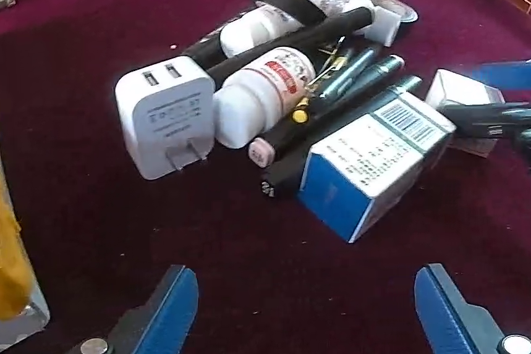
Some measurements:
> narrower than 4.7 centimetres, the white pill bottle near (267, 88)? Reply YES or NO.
YES
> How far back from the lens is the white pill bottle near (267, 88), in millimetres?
185
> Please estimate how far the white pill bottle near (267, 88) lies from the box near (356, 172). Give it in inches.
2.6
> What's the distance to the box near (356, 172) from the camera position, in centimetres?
15.2
